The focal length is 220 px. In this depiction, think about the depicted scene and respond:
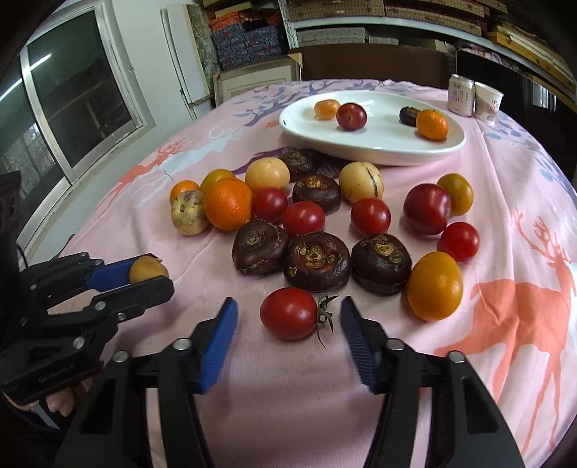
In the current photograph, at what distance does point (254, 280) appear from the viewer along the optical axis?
0.500ft

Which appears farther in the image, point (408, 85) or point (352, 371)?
point (408, 85)

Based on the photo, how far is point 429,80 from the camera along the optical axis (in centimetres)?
73.9

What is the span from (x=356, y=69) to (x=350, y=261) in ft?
4.174

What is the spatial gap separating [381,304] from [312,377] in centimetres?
6.0

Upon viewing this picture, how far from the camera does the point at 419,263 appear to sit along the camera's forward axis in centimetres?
10.9

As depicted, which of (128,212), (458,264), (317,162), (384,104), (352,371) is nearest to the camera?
(352,371)

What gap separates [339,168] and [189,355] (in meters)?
0.216

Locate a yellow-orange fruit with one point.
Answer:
(435, 286)

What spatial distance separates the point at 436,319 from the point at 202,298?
153 millimetres

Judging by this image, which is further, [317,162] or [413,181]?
[317,162]

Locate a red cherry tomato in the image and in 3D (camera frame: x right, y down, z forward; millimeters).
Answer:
(289, 313), at (0, 34, 107)

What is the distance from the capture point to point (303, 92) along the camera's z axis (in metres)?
0.483

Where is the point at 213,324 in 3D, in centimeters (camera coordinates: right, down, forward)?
(-3.5, 3.6, 9.2)

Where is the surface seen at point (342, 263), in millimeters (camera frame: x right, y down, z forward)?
(31, 11, 130)

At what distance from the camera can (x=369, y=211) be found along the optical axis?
0.480 ft

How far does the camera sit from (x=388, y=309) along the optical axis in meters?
0.120

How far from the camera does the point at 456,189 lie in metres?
0.138

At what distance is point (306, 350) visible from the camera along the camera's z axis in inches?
4.45
